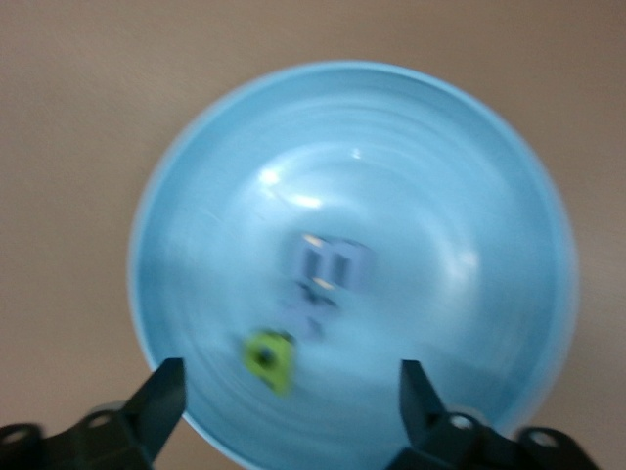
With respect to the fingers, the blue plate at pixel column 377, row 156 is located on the right.
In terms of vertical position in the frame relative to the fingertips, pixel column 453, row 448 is further down.
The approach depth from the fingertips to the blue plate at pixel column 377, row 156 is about 3.0 cm.
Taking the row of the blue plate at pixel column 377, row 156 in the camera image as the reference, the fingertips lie below it.
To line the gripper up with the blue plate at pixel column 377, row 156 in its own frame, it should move 4.0 cm to the right and 10.1 cm up.
